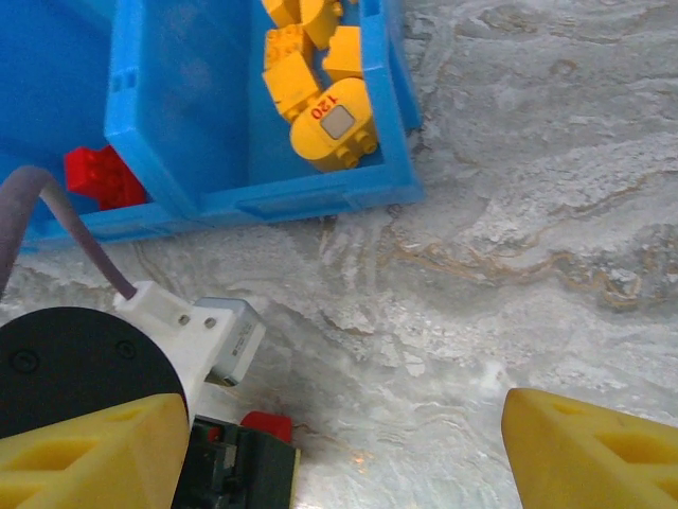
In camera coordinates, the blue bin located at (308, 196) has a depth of 24.7 cm.
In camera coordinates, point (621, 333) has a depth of 22.3 cm.
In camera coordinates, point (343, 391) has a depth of 27.4 cm.
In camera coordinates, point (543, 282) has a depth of 24.1 cm.
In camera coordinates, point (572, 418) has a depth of 7.4 cm.
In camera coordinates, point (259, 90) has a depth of 33.5 cm.
